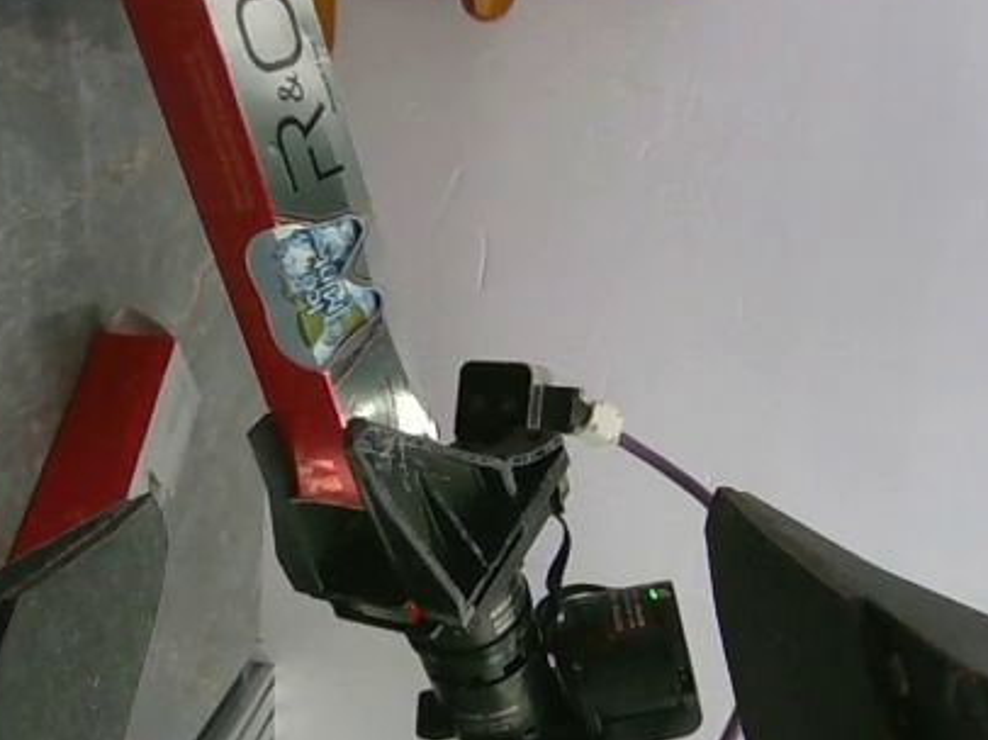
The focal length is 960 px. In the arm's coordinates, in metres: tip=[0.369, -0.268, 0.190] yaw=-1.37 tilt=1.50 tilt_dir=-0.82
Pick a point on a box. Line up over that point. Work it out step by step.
Box: at (222, 15)
Spot straight below the gripper: left of the image
Error right in the image ~ 0.158 m
Error up in the image ~ 0.082 m
Image right, in the arm's axes = (cos(yaw), sin(yaw)) = (cos(-1.37), sin(-1.37)) = (0.199, -0.980)
Image up, in the arm's axes = (-sin(yaw), cos(yaw)) = (0.980, 0.199)
Move = error right * image right + error up * image up = 0.158 * (0.199, -0.980) + 0.082 * (0.980, 0.199) = (0.112, -0.139) m
Target = tip + move = (0.369, -0.268) + (0.112, -0.139) = (0.481, -0.407) m
Length of the move = sqrt(0.112**2 + (-0.139)**2) = 0.179 m
Lined up before the move (within 0.02 m)? 0.179 >= 0.02, so no
